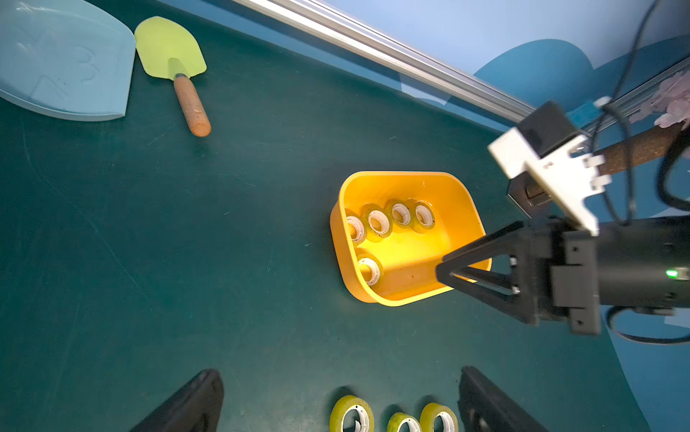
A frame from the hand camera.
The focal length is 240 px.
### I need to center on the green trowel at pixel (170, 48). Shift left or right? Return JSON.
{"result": "left"}

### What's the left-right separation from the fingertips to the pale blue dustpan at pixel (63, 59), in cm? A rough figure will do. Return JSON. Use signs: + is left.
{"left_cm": 30}

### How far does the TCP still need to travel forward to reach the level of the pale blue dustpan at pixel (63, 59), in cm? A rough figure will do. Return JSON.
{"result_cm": 25}

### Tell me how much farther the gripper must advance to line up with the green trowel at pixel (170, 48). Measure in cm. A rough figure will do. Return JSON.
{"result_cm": 32}

